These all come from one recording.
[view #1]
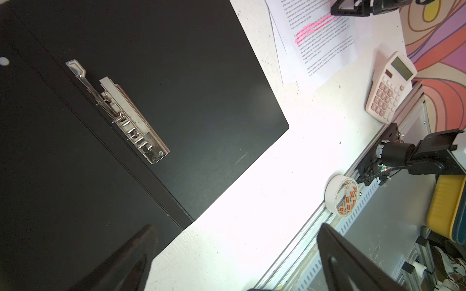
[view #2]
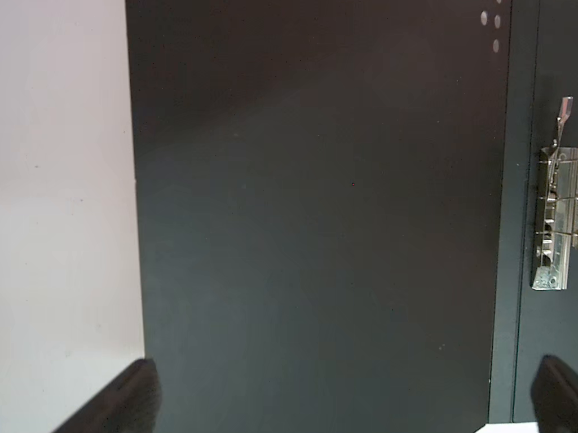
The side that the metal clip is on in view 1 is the left.
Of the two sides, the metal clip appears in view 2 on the right.
